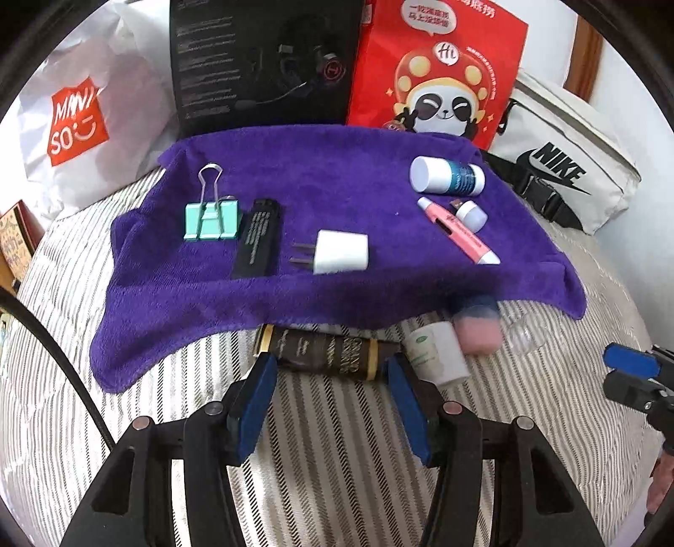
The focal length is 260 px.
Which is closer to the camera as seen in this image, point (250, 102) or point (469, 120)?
point (250, 102)

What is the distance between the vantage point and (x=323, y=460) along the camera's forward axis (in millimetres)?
104

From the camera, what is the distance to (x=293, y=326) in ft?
0.464

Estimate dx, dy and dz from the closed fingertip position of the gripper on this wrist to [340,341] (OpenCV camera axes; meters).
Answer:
(0.004, -0.010, 0.000)

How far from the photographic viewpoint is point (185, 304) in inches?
4.23

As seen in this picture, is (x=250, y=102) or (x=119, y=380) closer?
(x=119, y=380)

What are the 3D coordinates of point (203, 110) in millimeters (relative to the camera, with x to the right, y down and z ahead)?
(-147, -207, 213)

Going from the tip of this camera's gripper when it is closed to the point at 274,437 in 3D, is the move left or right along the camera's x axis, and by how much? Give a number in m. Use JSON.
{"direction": "left", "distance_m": 0.028}

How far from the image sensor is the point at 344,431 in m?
0.114

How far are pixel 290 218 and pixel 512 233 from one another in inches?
8.23

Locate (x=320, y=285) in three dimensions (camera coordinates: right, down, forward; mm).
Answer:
(-5, -3, 118)

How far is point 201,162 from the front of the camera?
206 mm

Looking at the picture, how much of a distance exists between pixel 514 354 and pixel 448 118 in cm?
29.6

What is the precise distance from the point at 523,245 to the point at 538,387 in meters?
0.131

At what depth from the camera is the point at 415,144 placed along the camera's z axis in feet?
0.822

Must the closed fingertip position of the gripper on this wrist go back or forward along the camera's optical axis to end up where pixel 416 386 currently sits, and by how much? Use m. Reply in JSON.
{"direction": "back", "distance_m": 0.043}

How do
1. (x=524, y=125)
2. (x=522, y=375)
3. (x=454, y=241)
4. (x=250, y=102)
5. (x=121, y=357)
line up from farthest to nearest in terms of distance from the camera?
(x=524, y=125), (x=250, y=102), (x=454, y=241), (x=522, y=375), (x=121, y=357)

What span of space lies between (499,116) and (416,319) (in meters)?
0.356

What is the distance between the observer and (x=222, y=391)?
119 millimetres

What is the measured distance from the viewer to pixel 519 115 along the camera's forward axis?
9.47 inches

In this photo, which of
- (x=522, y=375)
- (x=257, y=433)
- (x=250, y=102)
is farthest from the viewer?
(x=250, y=102)

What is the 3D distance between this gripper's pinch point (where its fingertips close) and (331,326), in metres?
0.021

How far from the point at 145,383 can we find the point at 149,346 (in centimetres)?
2.4

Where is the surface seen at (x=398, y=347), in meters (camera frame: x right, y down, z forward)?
(0.035, 0.029, 0.131)

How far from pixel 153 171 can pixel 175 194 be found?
0.136m

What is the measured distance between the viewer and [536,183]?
0.828 ft

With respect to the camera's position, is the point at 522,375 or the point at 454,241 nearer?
the point at 522,375
